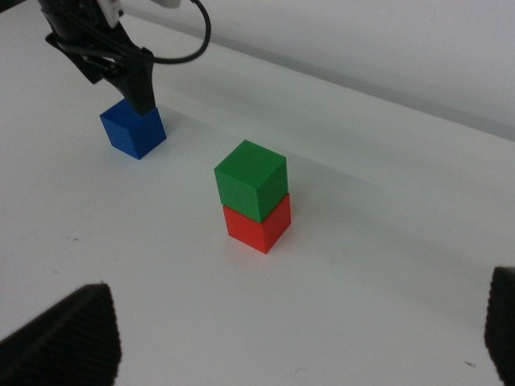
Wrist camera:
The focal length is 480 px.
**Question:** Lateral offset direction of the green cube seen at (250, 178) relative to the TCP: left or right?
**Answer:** The green cube seen at (250, 178) is positioned to the gripper's left.

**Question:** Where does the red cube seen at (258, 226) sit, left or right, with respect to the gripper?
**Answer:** In this image, the red cube seen at (258, 226) sits on the gripper's left.

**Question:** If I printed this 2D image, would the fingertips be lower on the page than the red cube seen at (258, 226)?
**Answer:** Yes.

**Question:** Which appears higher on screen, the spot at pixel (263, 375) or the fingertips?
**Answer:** The fingertips are higher in the picture.

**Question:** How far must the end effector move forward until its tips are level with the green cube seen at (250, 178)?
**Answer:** Along the tool axis, the green cube seen at (250, 178) sits beyond the tool tip by 12.6 inches.

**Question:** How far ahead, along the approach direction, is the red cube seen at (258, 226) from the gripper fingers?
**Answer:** Ignoring sideways offset, the red cube seen at (258, 226) is ahead of the fingertips along the gripper's axis by 13.3 inches.

